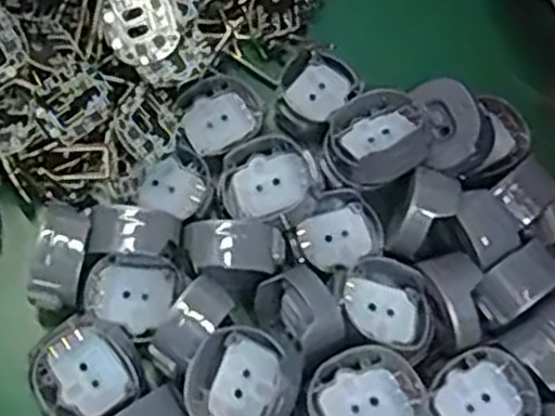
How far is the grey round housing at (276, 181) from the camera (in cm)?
24.0
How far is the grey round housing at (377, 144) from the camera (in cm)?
24.7
